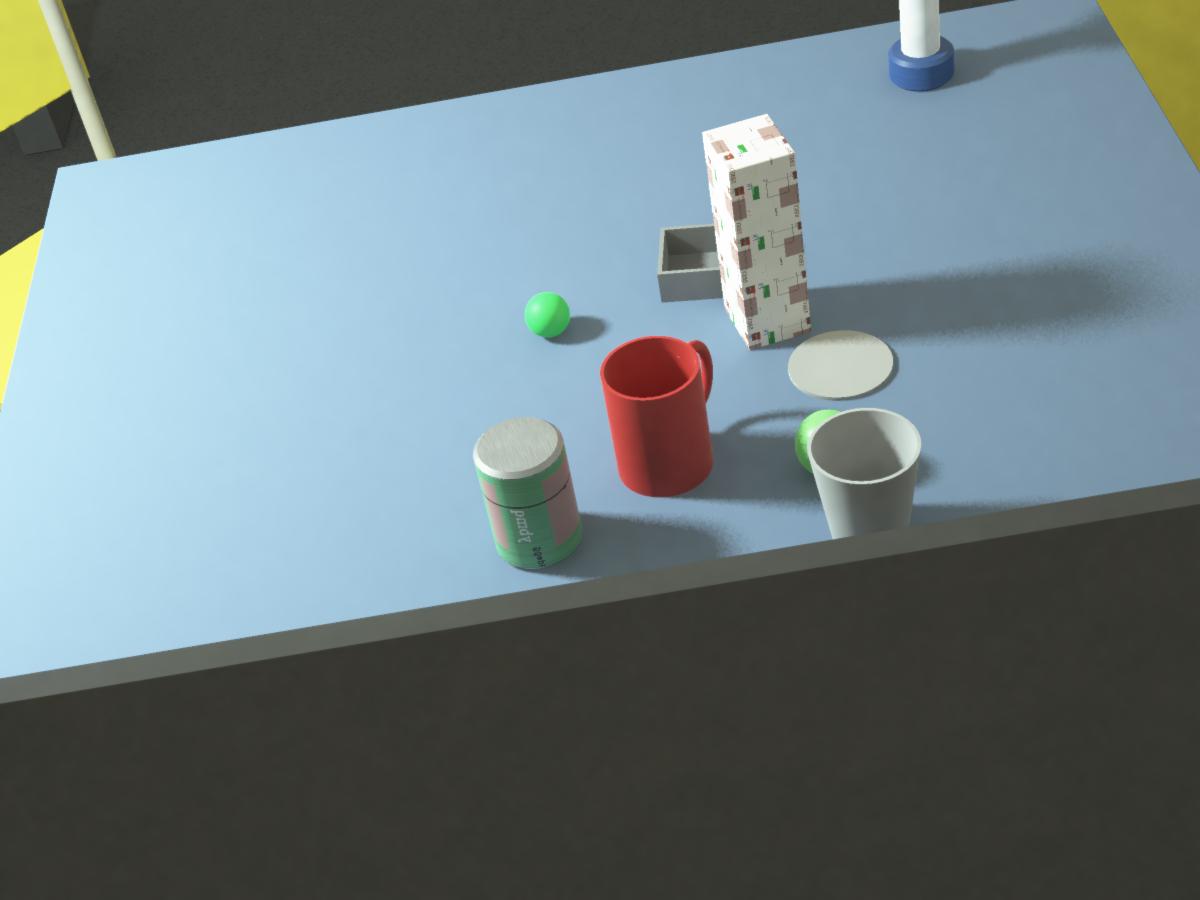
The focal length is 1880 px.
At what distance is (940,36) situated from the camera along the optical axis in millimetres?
2024

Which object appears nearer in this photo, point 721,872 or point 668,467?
point 721,872

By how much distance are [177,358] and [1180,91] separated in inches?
67.45

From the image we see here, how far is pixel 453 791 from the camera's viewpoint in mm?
1155

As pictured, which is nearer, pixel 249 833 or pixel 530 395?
pixel 249 833

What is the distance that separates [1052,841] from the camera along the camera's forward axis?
124.3 centimetres

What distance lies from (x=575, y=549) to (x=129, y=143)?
2595 millimetres

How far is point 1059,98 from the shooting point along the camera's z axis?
6.448 feet

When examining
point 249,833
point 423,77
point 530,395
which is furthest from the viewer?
point 423,77

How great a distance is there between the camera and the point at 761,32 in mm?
3833

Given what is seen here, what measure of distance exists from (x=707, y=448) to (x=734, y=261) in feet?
0.617

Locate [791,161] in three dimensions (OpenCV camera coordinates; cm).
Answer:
(16.4, -24.8, 161.2)

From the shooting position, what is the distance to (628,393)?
5.310ft

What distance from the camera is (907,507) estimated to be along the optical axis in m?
1.486

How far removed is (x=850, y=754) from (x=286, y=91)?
9.962 ft

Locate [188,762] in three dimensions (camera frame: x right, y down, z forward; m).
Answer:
(-0.244, 0.186, 1.116)

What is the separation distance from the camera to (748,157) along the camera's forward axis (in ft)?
5.288
